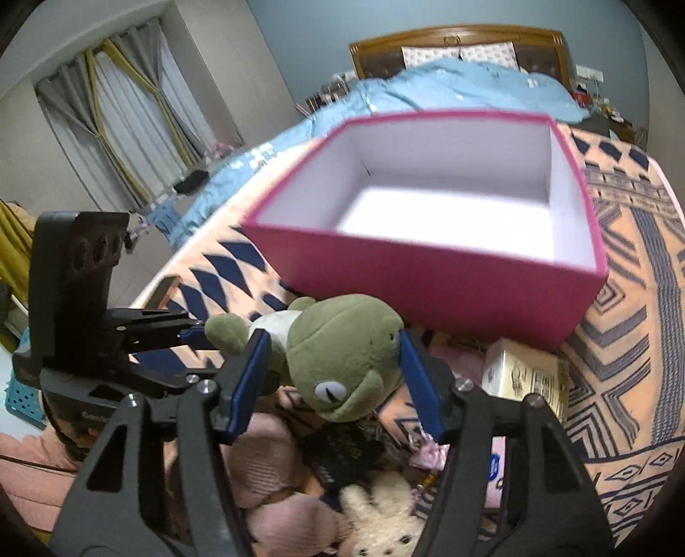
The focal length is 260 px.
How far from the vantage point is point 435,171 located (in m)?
0.343

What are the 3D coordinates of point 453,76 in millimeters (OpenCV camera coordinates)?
(688, -1086, 1079)

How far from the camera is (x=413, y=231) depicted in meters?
0.296

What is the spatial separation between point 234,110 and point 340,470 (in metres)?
2.691

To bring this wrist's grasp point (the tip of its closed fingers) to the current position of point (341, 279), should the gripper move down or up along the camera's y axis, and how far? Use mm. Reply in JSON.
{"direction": "up", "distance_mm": 28}

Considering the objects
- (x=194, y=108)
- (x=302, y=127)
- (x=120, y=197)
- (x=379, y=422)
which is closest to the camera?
(x=379, y=422)

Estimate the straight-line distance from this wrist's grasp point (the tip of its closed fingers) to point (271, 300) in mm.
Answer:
193

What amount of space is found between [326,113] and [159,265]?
1.692 m

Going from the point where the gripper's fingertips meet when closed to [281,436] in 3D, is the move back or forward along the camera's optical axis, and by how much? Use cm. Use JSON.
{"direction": "forward", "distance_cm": 2.2}

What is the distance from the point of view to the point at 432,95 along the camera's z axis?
3.198 feet

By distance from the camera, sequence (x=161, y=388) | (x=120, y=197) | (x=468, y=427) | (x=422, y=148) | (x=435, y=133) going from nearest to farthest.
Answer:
(x=468, y=427) → (x=161, y=388) → (x=435, y=133) → (x=422, y=148) → (x=120, y=197)

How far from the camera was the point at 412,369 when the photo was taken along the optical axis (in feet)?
0.306

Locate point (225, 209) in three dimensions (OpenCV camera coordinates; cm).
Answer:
(-24.6, -13.8, 56.7)

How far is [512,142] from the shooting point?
0.240m

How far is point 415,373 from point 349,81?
8.652 feet

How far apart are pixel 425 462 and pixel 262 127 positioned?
2832mm

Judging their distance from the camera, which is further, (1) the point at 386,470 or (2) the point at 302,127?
(2) the point at 302,127

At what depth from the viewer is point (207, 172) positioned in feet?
6.597

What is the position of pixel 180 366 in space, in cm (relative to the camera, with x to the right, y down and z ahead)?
(-19.4, 12.6, 28.1)

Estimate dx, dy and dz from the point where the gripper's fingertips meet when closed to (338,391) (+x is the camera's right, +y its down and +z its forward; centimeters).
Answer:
(0.2, 1.6, -2.5)

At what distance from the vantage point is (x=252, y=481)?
4.86 inches

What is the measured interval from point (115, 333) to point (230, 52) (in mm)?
2840

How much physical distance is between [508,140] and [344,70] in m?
2.454

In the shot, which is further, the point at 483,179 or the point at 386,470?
the point at 483,179

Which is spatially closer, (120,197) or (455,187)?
(455,187)

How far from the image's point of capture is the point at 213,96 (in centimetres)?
193.5

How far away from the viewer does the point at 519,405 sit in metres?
0.061
